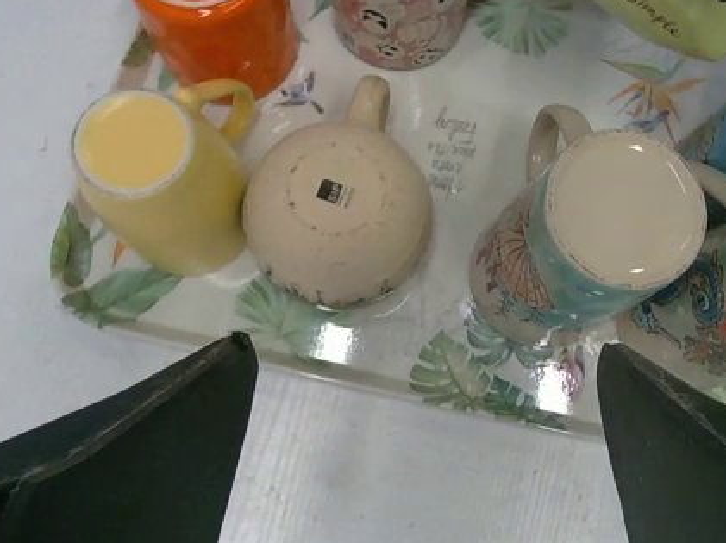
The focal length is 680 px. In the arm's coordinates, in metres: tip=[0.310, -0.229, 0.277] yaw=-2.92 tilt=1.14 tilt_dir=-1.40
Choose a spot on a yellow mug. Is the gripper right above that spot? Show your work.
Yellow mug: pixel (159, 174)
Going straight down, the gripper lands at: (391, 418)
Error right in the image ≈ -0.113 m
Error up in the image ≈ 0.101 m
Image right, in the arm's axes = (cos(yaw), sin(yaw)) = (cos(-2.92), sin(-2.92)) = (-0.976, -0.220)
Image up, in the arm's axes = (-sin(yaw), cos(yaw)) = (0.220, -0.976)
Move = error right × image right + error up × image up = -0.113 × (-0.976, -0.220) + 0.101 × (0.220, -0.976) = (0.133, -0.074) m
New position = tip + move = (0.310, -0.229) + (0.133, -0.074) = (0.443, -0.303) m
Length of the move = √(0.133² + (-0.074)²) = 0.152 m
Lined up (within 0.02 m)? 0.152 ≥ 0.02, so no
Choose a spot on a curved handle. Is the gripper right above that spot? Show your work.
Curved handle: pixel (194, 97)
Going straight down, the gripper lands at: (391, 418)
Error right in the image ≈ -0.107 m
Error up in the image ≈ 0.150 m
Image right, in the arm's axes = (cos(yaw), sin(yaw)) = (cos(-2.92), sin(-2.92)) = (-0.976, -0.220)
Image up, in the arm's axes = (-sin(yaw), cos(yaw)) = (0.220, -0.976)
Move = error right × image right + error up × image up = -0.107 × (-0.976, -0.220) + 0.150 × (0.220, -0.976) = (0.137, -0.123) m
New position = tip + move = (0.310, -0.229) + (0.137, -0.123) = (0.447, -0.352) m
Length of the move = √(0.137² + (-0.123)²) = 0.184 m
Lined up (within 0.02 m)? 0.184 ≥ 0.02, so no
